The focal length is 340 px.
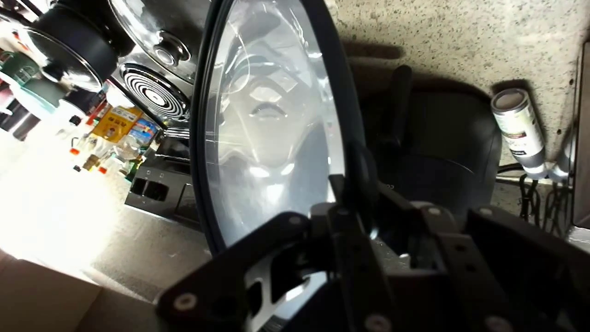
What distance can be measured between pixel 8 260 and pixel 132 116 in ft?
1.802

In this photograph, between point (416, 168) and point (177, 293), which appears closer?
point (177, 293)

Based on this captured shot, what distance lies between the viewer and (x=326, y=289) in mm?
91

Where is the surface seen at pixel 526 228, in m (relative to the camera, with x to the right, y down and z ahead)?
(0.078, 0.021, 0.115)

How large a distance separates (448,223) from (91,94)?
1286 millimetres

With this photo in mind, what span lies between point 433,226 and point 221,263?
2.81 inches

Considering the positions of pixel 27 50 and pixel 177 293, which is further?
pixel 27 50

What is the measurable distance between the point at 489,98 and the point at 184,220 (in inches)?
30.84

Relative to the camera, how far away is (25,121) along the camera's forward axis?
1.450m

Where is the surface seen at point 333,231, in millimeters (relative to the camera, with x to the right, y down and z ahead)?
(12, 21, 112)

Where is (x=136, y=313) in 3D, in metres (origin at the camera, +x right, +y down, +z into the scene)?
(-0.498, 0.455, 1.049)

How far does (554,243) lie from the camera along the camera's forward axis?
0.353 feet

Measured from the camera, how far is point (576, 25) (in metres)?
0.425

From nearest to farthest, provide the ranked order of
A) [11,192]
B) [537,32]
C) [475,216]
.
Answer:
[475,216] < [537,32] < [11,192]

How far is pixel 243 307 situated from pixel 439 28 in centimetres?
53.5

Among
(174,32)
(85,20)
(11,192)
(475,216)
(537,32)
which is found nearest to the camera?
(475,216)

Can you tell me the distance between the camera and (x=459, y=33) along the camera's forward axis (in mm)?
499

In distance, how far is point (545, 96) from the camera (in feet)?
1.729

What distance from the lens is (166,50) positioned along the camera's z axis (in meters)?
0.539

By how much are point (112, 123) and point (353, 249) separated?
1.284 meters

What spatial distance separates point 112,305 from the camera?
1.050 metres

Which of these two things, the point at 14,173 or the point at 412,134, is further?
the point at 14,173

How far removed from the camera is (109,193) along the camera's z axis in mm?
1809
